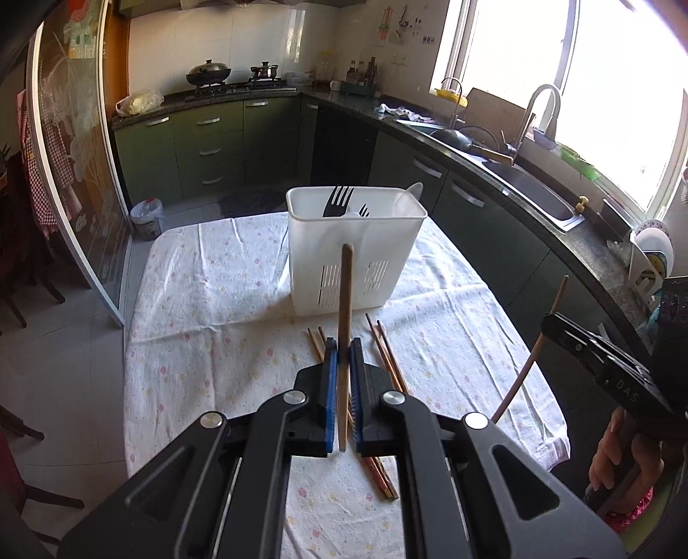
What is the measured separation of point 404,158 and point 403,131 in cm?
11.0

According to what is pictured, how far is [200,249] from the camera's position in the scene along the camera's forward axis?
41.2 cm

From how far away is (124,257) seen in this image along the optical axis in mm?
1201

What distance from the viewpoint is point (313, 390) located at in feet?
0.282

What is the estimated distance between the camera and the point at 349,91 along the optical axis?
5.039 feet

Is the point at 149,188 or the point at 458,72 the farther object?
the point at 149,188

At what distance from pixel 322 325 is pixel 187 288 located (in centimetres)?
21.5

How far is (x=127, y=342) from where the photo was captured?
270 mm

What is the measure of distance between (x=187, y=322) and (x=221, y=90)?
1841 mm

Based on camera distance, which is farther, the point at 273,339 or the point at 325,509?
the point at 273,339

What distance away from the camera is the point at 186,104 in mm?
1130

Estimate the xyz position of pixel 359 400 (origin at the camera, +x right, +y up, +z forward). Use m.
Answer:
(0.006, -0.038, 0.079)

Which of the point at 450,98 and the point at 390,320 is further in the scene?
the point at 450,98

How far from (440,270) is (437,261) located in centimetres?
2.6

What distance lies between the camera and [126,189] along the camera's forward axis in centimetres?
126.5

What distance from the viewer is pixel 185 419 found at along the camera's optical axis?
229 millimetres

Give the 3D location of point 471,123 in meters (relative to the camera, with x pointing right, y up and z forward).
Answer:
(0.647, 0.795, 1.036)
